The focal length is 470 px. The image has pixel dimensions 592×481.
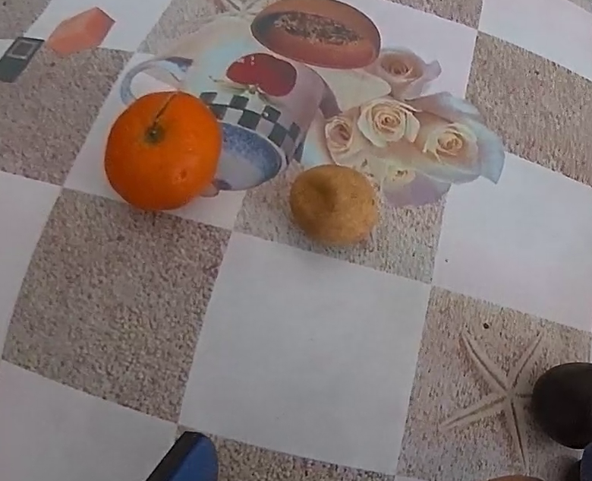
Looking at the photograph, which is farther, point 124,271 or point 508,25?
point 508,25

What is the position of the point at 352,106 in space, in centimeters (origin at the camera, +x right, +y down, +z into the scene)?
(1.9, -4.9, 16.6)

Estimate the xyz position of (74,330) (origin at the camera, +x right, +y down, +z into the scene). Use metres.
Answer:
(-0.071, 0.025, 0.135)

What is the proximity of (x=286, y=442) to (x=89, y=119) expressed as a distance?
133 millimetres

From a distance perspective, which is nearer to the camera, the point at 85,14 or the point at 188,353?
the point at 188,353

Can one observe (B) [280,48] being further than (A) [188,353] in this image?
Yes

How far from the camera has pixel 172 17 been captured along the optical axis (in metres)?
0.179

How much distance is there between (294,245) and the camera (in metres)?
0.148

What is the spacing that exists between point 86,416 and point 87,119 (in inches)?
4.08

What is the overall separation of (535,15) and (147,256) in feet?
0.682

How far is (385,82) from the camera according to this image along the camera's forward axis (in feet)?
0.563

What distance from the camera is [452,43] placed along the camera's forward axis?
18.1cm

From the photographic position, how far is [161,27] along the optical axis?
0.177 m

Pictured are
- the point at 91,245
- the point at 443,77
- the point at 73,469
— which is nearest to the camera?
the point at 73,469

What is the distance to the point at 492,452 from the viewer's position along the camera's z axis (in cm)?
12.7

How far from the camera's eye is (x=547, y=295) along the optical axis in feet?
0.479

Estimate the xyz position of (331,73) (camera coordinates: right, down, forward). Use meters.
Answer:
(0.011, -0.064, 0.172)

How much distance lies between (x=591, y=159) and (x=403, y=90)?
0.086 m

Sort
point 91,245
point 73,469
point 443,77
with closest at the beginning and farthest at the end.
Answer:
point 73,469
point 91,245
point 443,77

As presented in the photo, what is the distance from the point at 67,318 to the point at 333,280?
0.284ft

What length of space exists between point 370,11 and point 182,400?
168 mm

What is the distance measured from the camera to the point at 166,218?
14.9cm

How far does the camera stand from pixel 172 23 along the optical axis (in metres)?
0.178
